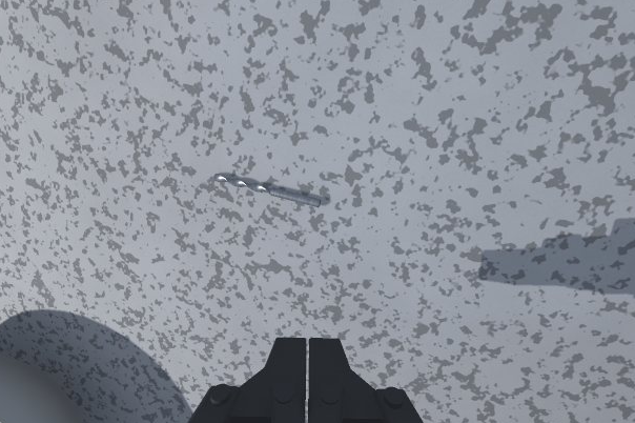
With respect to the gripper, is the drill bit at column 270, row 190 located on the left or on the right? Left.
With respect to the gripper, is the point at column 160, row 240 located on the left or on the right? Left.
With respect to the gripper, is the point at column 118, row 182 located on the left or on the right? Left.
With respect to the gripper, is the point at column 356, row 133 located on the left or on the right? Right.
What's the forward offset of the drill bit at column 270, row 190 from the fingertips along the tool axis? 5.4 centimetres.
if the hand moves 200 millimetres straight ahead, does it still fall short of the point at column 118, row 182 No.
